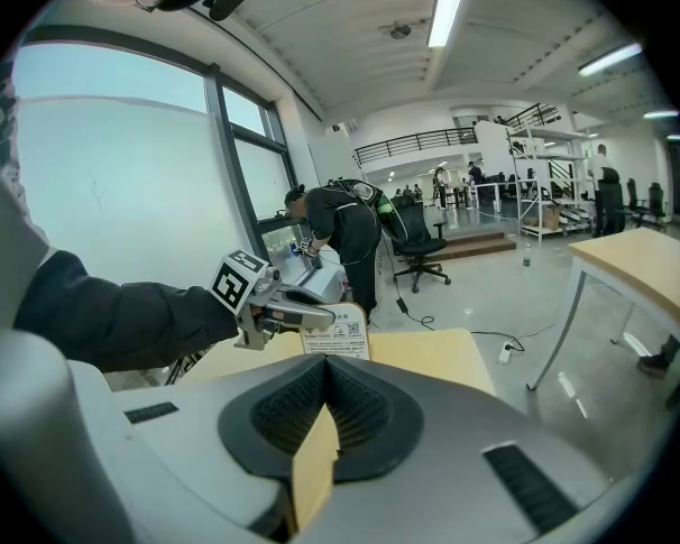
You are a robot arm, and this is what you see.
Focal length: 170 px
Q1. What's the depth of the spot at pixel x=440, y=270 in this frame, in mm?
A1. 1955 millimeters.

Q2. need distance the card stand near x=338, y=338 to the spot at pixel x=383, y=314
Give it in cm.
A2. 136.2 centimeters.

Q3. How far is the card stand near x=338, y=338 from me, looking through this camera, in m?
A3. 0.267 meters.

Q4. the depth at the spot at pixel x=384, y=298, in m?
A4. 1.759 meters.

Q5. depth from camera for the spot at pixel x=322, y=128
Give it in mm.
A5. 2410 millimeters.

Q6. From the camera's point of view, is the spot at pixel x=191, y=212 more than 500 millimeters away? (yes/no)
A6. Yes.

